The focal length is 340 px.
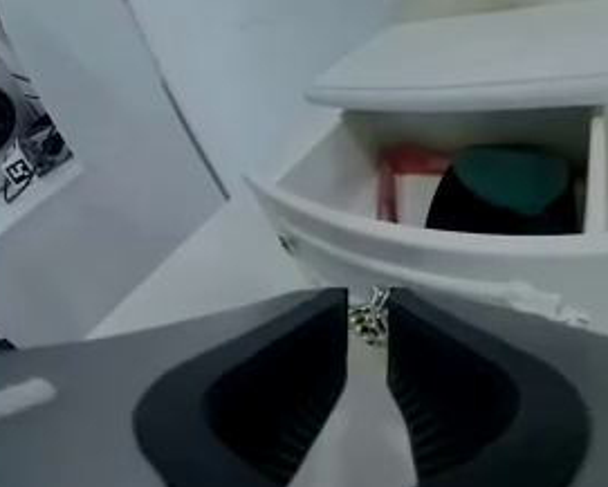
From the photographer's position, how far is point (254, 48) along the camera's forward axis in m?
0.44

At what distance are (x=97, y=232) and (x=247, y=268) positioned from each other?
1.956ft

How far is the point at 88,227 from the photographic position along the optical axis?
68.7 cm

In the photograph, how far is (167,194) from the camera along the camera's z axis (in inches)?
31.10

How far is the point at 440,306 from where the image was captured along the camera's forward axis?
0.322 ft

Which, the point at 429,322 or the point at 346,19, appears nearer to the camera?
the point at 429,322

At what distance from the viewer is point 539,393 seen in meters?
0.06

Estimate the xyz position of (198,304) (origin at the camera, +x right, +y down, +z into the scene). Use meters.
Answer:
(-0.075, 0.045, 0.255)

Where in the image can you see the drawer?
(481,259)

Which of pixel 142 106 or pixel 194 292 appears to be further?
pixel 142 106

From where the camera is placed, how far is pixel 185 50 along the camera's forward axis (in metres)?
0.56

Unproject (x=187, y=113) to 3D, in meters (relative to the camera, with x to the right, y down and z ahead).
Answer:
(-0.276, -0.280, 0.730)

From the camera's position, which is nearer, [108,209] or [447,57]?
[447,57]

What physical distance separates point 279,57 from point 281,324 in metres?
0.43

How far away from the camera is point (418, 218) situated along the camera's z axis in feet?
0.67

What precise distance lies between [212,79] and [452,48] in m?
0.52

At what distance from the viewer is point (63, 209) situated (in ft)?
2.10

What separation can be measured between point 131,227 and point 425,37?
744 millimetres
